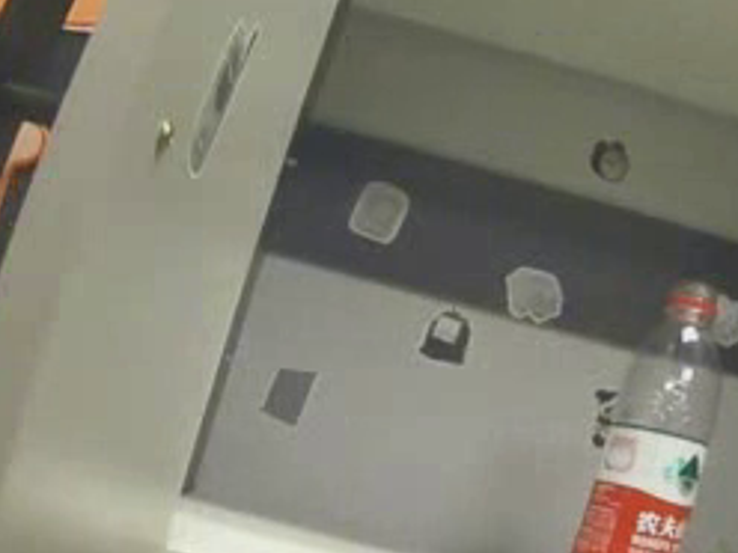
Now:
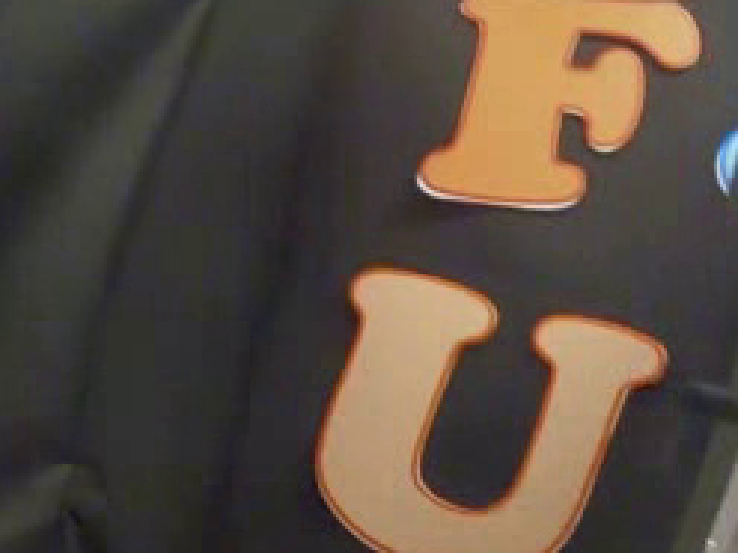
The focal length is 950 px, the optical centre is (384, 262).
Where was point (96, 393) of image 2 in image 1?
out of view
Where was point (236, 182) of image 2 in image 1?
out of view
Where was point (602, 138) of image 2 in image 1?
out of view
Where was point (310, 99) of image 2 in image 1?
out of view
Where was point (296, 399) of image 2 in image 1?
out of view
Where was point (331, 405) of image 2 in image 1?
out of view
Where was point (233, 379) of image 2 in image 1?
out of view
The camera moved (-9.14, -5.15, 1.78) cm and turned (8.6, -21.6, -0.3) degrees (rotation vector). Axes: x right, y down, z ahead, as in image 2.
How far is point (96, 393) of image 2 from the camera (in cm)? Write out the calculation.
Match in image 1: out of view, so can't triangulate
Depth ≈ 90.7 cm
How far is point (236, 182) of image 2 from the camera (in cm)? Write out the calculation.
Match in image 1: out of view, so can't triangulate
Depth ≈ 100.3 cm
